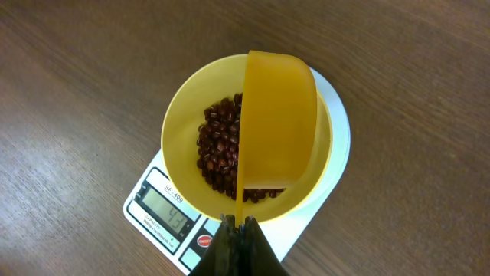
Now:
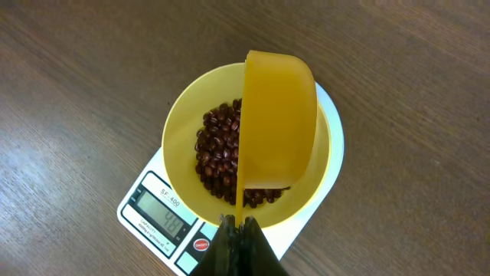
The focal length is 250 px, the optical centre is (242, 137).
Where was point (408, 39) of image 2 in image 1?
[419, 27]
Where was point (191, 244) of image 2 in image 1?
[194, 241]
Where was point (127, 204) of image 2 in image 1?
[133, 200]
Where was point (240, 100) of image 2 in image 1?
[241, 94]
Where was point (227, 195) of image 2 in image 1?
[228, 189]
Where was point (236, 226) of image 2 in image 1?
on the gripper
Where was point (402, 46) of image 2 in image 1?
[412, 34]
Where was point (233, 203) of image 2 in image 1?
[234, 198]
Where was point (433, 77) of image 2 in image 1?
[447, 66]
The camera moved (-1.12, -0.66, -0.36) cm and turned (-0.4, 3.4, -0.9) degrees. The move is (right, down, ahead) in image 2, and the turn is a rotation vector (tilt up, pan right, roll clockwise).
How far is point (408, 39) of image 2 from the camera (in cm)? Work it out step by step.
Same point in image 1: (419, 27)
Lens distortion: small
Without the rotation = (419, 27) rotated by (0.4, -3.4, 0.9) degrees = (400, 32)
Parallax in x = 400 - 408 = -8 px, too small to triangulate
Estimated depth ≈ 26.3 cm
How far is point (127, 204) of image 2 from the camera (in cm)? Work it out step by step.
Same point in image 1: (133, 200)
Lens distortion: small
Without the rotation = (133, 200) rotated by (0.4, -3.4, 0.9) degrees = (114, 198)
Parallax in x = 114 - 127 = -13 px
Pixels from centre = 114 - 242 = -128 px
Depth = (focal length × move right - pixels from centre × move ahead) / parallax = (250 × (-1.12) - (-128) × (-0.36)) / (-13) = (-280 - 46.08) / (-13) = -326.08 / (-13) = 25.1 cm
